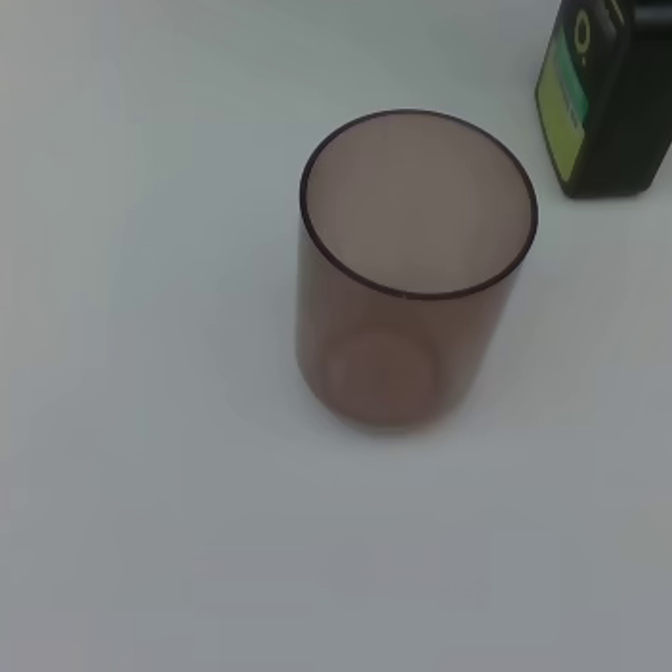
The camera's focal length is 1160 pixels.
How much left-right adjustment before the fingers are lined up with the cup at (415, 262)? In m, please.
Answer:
0.030 to the right
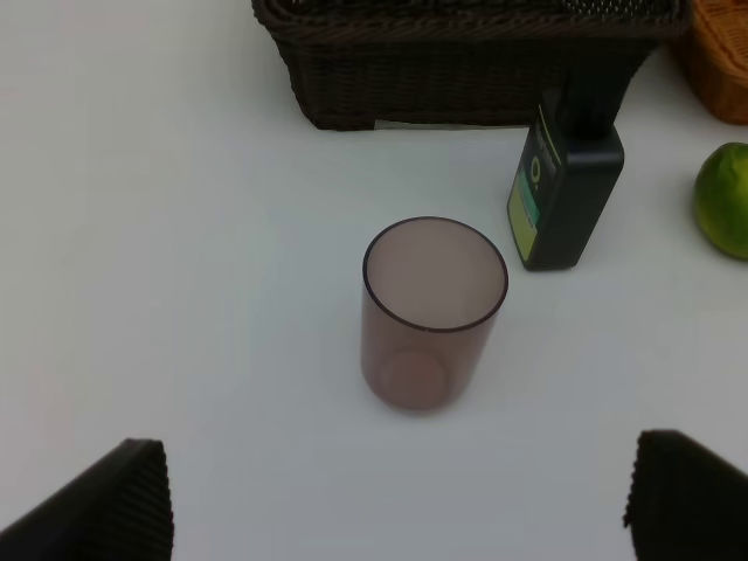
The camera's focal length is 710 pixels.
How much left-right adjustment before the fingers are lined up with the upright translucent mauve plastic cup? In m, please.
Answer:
0.020 to the right
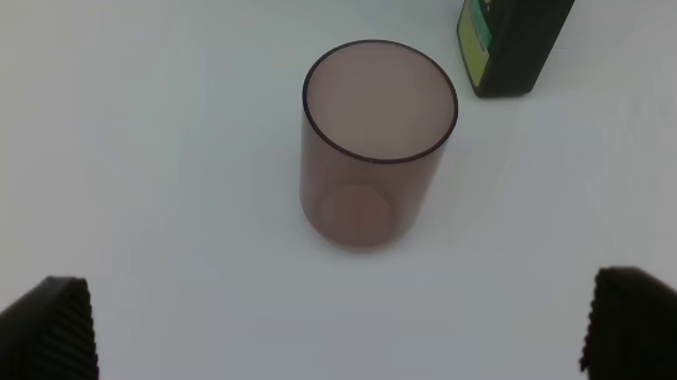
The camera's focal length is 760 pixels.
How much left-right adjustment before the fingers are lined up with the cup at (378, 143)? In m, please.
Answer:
0.030 to the right
